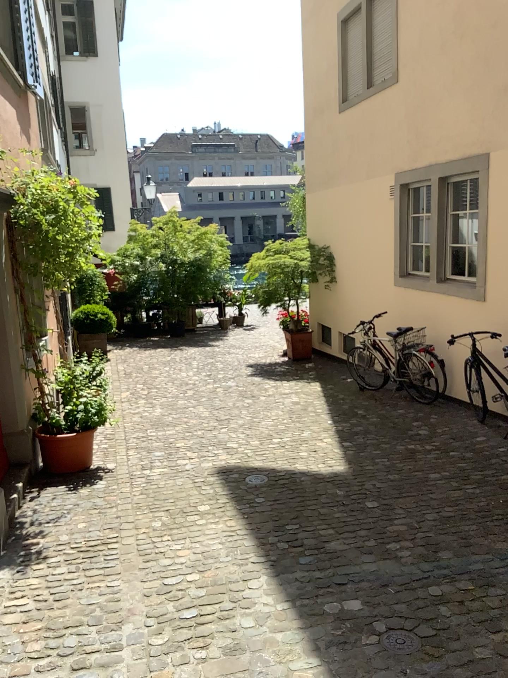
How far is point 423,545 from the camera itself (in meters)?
3.48

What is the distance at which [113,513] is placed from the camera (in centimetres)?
403

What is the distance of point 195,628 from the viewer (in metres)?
2.78

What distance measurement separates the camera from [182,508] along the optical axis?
13.4 ft

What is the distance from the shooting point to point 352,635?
267cm

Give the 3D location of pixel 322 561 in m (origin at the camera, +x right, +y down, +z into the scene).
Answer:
(0.40, 1.32, 3.34)

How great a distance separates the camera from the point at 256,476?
4.62 m

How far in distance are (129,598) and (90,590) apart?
0.25 meters

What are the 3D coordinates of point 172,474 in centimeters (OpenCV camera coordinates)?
(-69, 113, 468)

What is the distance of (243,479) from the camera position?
15.0ft

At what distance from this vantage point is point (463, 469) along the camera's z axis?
464cm

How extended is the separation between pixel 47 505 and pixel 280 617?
2.17 meters

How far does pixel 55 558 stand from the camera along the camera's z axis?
347 cm

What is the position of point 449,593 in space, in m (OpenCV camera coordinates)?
(1.02, 1.34, 2.96)
